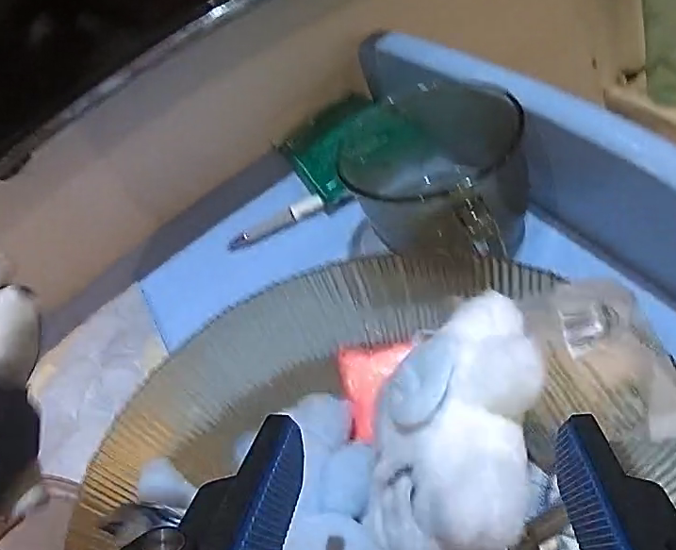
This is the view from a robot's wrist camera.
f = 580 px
Query: Find out if the point at [555, 343] is farther than 10 centimetres from the camera
Answer yes or no.
Result: Yes
Query: which is deeper the point at [302, 5] or the point at [588, 93]
Use a full sentence.
Result: Of the point at [302, 5] and the point at [588, 93], the more distant from the viewpoint is the point at [588, 93].
Query: Is the point at [112, 106] less than 20 centimetres away from where the picture was taken? Answer yes or no.
Result: No
Query: The point at [394, 508] — depth? Use a full sentence.
Result: The camera is separated from the point at [394, 508] by 15.7 centimetres.
Query: Between the point at [112, 106] and the point at [529, 247], how far is it? Use a full sentence.
Result: Measured point to point, the point at [529, 247] and the point at [112, 106] are 33.6 centimetres apart.
Query: The point at [529, 247] and the point at [507, 486]: which of them is farther from the lens? Use a full sentence.
Result: Of the point at [529, 247] and the point at [507, 486], the one sitting further away is the point at [529, 247].
